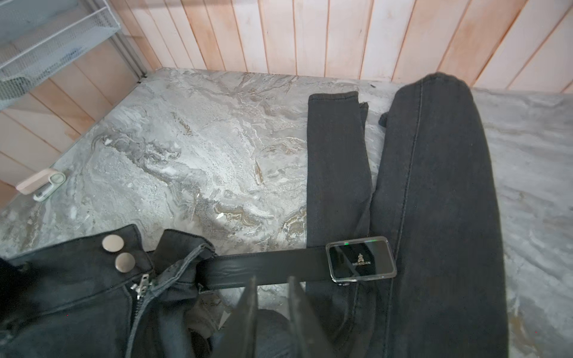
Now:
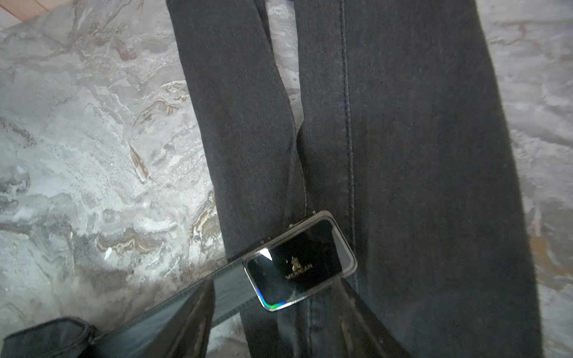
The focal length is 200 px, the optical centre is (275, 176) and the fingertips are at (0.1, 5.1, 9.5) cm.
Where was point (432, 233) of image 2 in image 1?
[446, 279]
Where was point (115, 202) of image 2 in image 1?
[235, 188]
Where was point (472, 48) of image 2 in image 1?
[486, 192]
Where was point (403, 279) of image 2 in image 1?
[423, 295]
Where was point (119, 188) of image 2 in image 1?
[240, 181]
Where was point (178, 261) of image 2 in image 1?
[268, 238]
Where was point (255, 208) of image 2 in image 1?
[333, 226]
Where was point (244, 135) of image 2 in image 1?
[336, 183]
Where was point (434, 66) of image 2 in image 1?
[462, 192]
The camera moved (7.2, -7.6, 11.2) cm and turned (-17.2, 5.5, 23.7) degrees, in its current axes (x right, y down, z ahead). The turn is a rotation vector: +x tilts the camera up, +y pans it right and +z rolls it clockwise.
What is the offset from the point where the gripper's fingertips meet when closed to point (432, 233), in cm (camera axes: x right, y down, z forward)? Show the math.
Same point in image 1: (446, 279)
Lens distortion: small
Corrected for the turn = (446, 279) rotated by (17.2, -5.5, -23.7) degrees = (420, 146)
Disparity in y = 146 - 233 = -87 px
Pixels from centre = 146 - 176 = -30 px
Depth = (focal length * move down - pixels from centre * move ahead) / disparity = (200 * (-7.6) - (-30) * 11.2) / (-87) = (-1520 - (-336)) / (-87) = -1184 / (-87) = 13.6 cm
Right of the camera: about 10.7 cm
Down from the camera: about 3.6 cm
From the fingertips = (right, down, depth) - fingertips = (10.7, 3.6, 13.6) - (0.1, 5.1, 9.5) = (10.6, -1.5, 4.1) cm
Would closing now pinch that exact spot? no
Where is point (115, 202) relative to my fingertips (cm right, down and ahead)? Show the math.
Same point in image 1: (235, 188)
Lens distortion: small
Corrected for the turn = (235, 188) rotated by (17.2, -5.5, -23.7) degrees = (210, 148)
Disparity in x = 210 - 115 = 95 px
Pixels from centre = 210 - 275 = -65 px
Depth = (focal length * move right - pixels from centre * move ahead) / disparity = (200 * 7.2 - (-65) * 11.2) / 95 = (1440 - (-728)) / 95 = 2168 / 95 = 22.8 cm
Right of the camera: about -18.2 cm
Down from the camera: about 2.8 cm
From the fingertips = (right, down, depth) - fingertips = (-18.2, 2.8, 22.8) - (0.1, 5.1, 9.5) = (-18.3, -2.3, 13.3) cm
Would closing now pinch that exact spot? no
